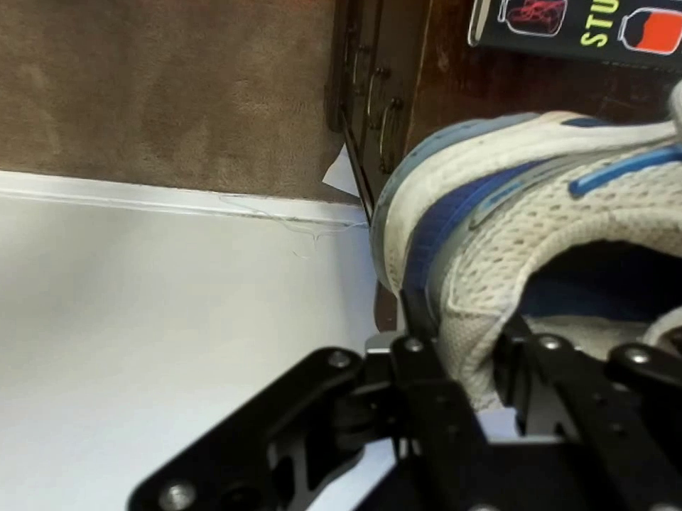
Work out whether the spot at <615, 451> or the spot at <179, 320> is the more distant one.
The spot at <179, 320> is deeper.

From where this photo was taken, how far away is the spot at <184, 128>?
It's about 46.2 inches away.

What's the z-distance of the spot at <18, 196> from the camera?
Approximately 45.7 inches.

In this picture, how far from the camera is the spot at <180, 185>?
Around 49.1 inches.

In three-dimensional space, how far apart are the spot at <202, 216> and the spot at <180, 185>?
My estimate is 4.3 inches.

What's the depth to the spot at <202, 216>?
Roughly 47.3 inches.

